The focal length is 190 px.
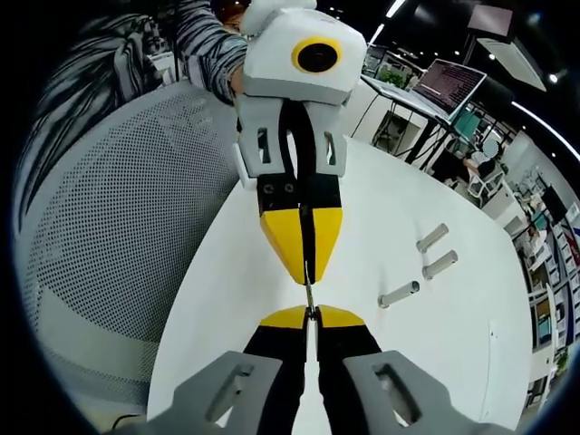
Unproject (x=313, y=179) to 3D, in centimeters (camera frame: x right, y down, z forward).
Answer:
(0.7, -2.6, 11.7)

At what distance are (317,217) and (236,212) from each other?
166 millimetres

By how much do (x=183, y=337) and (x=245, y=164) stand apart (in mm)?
176

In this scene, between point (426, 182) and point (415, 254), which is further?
point (426, 182)

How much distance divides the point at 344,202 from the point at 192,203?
0.231m

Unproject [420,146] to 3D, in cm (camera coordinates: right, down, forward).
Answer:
(50.6, -32.3, 66.4)

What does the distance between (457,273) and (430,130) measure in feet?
1.994

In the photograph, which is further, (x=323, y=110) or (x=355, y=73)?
(x=323, y=110)

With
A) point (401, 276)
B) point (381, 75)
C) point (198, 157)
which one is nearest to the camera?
point (198, 157)

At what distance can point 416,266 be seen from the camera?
26.5 centimetres

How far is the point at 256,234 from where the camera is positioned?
23.5 cm

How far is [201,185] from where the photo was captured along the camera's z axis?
23.7 cm

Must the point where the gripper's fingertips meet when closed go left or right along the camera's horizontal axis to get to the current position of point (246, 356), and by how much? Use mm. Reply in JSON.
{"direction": "left", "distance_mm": 23}

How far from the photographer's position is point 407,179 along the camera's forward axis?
425 mm

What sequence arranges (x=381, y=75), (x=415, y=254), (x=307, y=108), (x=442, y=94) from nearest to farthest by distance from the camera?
(x=307, y=108)
(x=415, y=254)
(x=442, y=94)
(x=381, y=75)

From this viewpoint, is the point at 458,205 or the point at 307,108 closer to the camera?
the point at 307,108

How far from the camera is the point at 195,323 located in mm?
153

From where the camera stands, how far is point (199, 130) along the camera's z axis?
0.213 metres

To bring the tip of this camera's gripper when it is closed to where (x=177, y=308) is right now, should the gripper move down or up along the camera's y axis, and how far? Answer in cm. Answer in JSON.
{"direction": "down", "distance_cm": 2.9}

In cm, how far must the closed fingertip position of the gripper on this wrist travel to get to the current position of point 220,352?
10.7

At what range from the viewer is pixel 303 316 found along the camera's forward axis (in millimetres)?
96

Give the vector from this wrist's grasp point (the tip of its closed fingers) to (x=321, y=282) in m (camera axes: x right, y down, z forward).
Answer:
(0.019, 0.009, 0.091)

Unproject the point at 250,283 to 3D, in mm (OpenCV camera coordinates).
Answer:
(-55, 67, 196)

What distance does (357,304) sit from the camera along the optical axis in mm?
210

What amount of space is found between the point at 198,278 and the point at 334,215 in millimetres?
164

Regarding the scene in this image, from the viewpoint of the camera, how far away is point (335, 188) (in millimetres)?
118

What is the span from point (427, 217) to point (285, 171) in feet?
1.229
